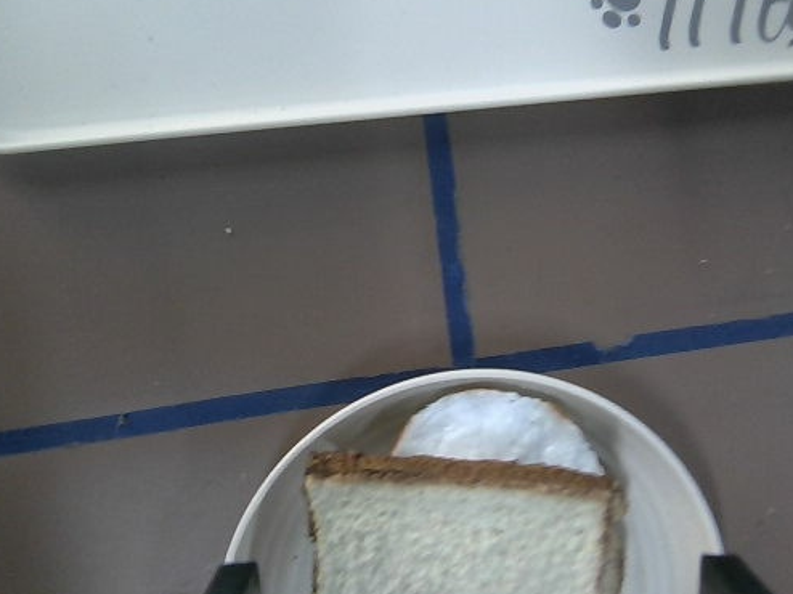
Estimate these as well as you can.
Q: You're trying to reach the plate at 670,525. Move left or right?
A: To center on the plate at 670,525, the arm must translate right.
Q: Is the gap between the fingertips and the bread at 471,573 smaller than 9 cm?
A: no
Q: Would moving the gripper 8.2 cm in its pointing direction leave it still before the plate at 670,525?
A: yes
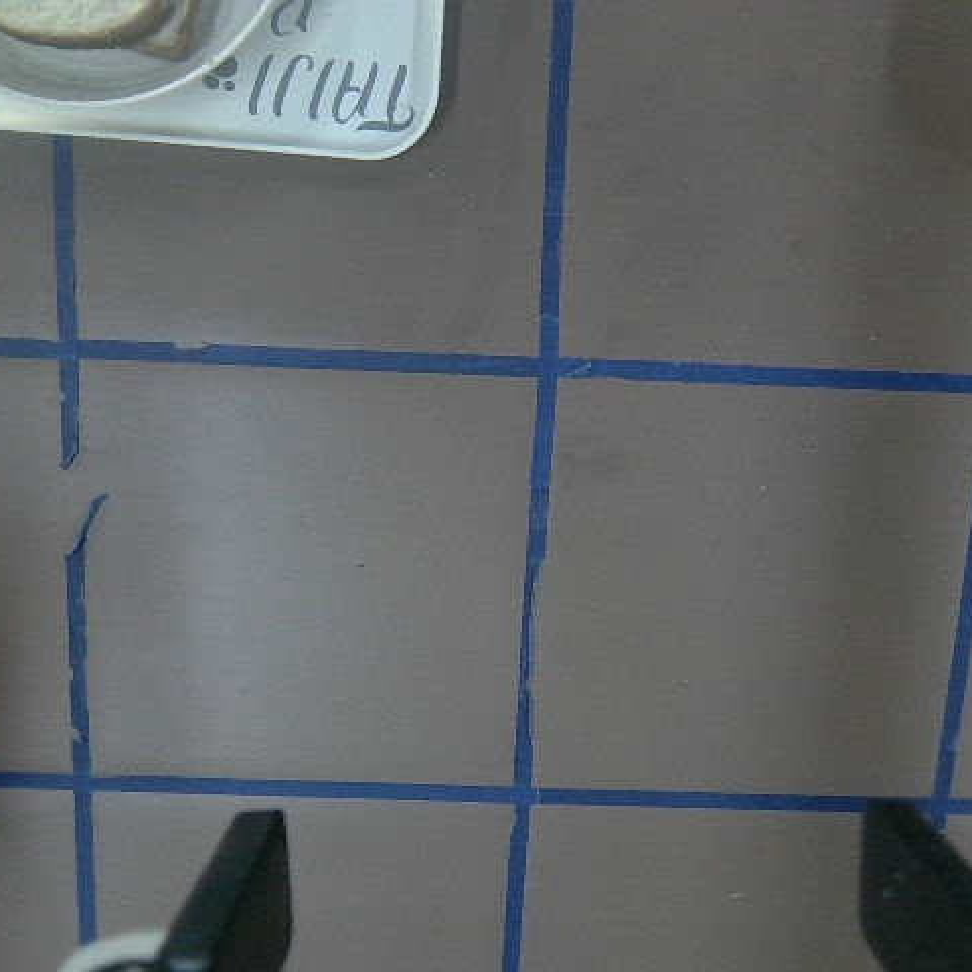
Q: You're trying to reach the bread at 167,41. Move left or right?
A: To center on the bread at 167,41, the arm must translate left.
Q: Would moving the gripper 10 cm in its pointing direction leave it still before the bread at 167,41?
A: yes
